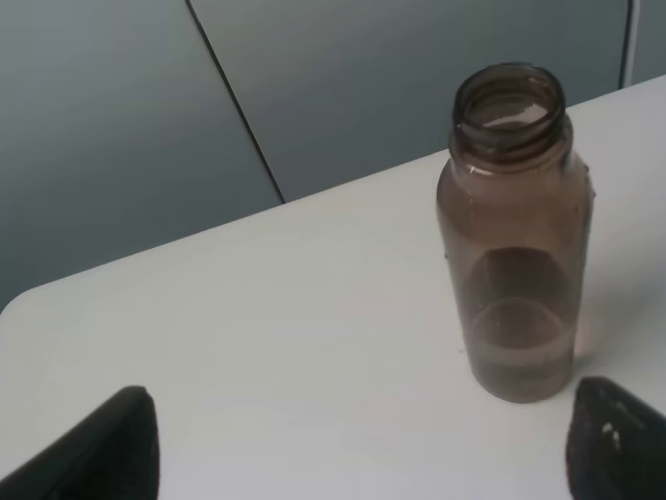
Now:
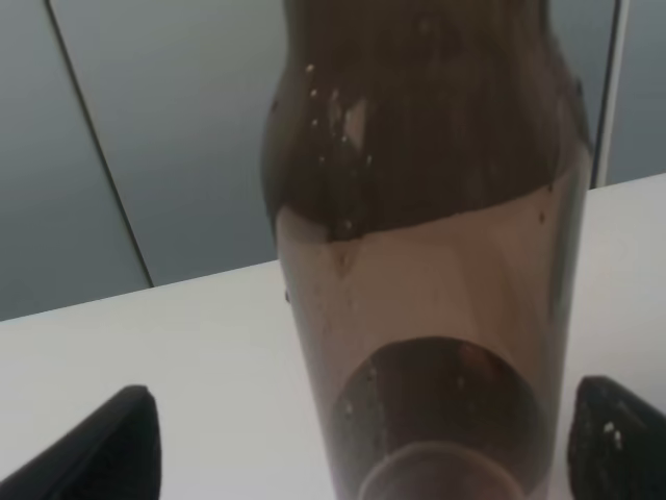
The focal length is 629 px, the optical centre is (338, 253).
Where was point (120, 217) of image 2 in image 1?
[248, 131]
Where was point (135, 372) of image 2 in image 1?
[310, 264]
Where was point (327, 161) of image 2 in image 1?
[476, 226]
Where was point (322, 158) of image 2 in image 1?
[474, 225]
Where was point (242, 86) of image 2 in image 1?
[336, 20]
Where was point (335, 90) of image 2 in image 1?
[481, 201]
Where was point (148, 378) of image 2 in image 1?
[319, 268]
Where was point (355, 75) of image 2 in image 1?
[490, 198]
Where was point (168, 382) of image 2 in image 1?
[333, 270]
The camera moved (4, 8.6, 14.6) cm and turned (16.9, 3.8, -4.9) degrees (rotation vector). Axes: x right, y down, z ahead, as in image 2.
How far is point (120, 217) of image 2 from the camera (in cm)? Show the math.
Match in image 1: (248, 131)
Lens distortion: small
With the camera's turn undone = (248, 131) rotated by (-16.9, -3.8, 4.9) degrees = (209, 309)
Shift in y = 309 - 217 = 92 px
Pixels from centre = 309 - 253 = 56 px
Depth = (focal length · move down - pixels from centre · move ahead) / shift = (629 · 8.6 - 56 · 14.6) / 92 = (5409.4 - 817.6) / 92 = 4591.8 / 92 = 49.9 cm
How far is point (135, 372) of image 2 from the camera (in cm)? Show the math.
Match in image 1: (310, 264)
Lens distortion: small
With the camera's turn undone = (310, 264) rotated by (-16.9, -3.8, 4.9) degrees = (256, 452)
Shift in x = 256 - 135 = 121 px
Pixels from centre = 256 - 338 = -82 px
Depth = (focal length · move right - pixels from centre · move ahead) / shift = (629 · 4 - (-82) · 14.6) / 121 = (2516 - (-1197.2)) / 121 = 3713.2 / 121 = 30.7 cm
